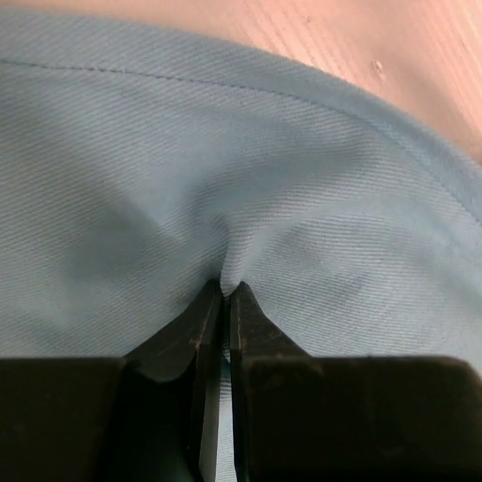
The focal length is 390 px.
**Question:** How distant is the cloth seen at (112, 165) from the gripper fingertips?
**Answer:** 60 millimetres

